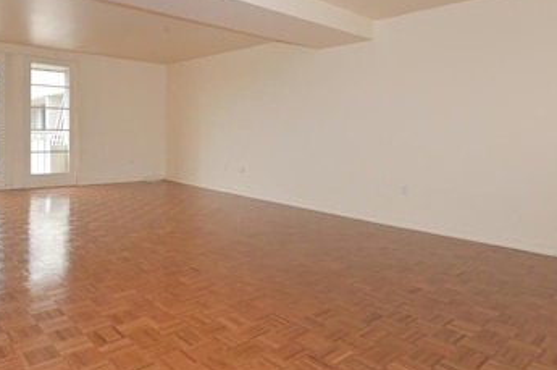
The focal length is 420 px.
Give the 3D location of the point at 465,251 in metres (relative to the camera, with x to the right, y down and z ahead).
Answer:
(1.78, 0.60, 4.01)

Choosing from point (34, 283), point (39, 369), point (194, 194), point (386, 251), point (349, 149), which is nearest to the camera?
point (39, 369)

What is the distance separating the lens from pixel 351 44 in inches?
208

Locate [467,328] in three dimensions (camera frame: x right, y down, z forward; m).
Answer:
(1.07, 0.79, 2.44)

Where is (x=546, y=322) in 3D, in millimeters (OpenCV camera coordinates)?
(1589, 795, 2539)

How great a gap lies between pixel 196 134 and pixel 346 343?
21.1ft

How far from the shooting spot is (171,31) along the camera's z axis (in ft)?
18.8

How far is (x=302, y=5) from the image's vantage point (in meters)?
4.06

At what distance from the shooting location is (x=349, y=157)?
216 inches

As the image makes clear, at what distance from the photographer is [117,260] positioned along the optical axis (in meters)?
3.54

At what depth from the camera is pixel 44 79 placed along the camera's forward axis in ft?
24.7

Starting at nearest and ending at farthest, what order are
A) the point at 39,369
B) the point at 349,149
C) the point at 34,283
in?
1. the point at 39,369
2. the point at 34,283
3. the point at 349,149

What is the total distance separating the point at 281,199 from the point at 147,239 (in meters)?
2.68

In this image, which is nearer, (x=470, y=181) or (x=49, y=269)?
(x=49, y=269)

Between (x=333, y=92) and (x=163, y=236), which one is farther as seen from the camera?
(x=333, y=92)

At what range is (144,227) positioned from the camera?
4.73m

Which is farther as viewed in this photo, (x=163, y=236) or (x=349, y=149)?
(x=349, y=149)

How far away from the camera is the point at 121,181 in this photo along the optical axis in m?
8.55

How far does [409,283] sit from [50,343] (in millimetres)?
2282

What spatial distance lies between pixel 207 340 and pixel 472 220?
326 centimetres

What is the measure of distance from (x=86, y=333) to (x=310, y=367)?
1188 millimetres

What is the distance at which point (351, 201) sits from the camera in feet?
18.2

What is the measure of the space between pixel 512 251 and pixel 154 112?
7.11 m
